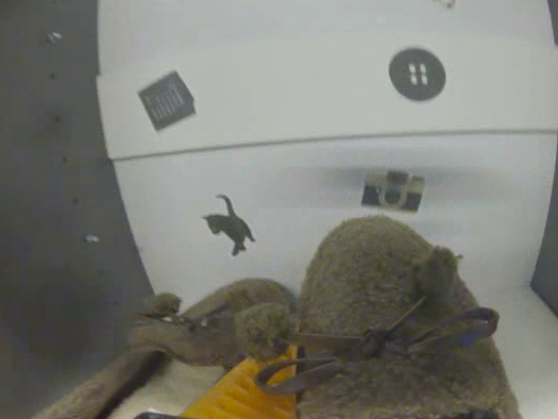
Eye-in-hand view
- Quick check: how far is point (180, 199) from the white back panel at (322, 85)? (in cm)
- 13.9 cm
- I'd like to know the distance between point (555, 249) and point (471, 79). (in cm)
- 16.4 cm
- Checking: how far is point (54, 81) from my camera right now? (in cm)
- 18.0 cm
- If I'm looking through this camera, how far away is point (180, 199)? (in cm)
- 25.2 cm
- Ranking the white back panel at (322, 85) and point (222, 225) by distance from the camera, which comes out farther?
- point (222, 225)
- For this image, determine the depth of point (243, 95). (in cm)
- 21.8 cm
